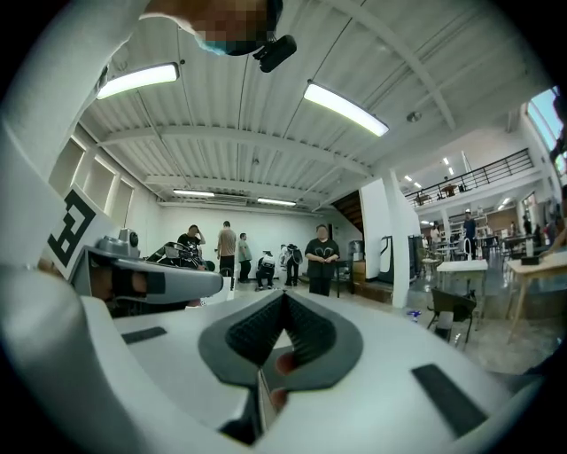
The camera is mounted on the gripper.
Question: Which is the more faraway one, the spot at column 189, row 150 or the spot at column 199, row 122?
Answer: spot at column 189, row 150

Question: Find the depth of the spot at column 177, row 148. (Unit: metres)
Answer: 2.03

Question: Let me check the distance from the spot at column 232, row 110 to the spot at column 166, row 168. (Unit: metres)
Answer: 2.53

